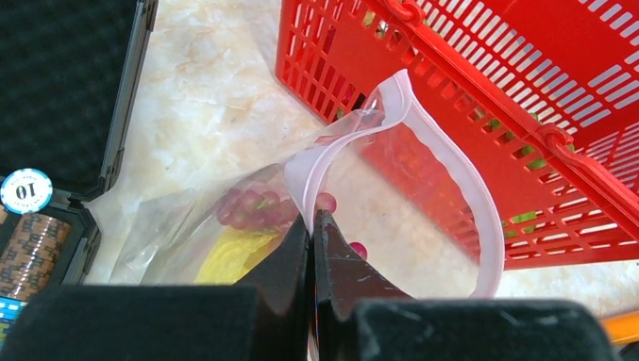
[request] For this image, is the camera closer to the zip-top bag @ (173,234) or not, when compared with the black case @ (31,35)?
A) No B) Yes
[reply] A
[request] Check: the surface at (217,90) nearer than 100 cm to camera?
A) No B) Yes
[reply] B
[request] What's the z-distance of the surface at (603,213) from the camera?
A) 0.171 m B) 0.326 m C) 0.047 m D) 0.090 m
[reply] B
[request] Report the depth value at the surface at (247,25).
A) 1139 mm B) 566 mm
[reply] B
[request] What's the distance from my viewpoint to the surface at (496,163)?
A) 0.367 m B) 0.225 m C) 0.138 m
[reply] A
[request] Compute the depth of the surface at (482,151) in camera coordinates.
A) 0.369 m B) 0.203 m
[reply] A
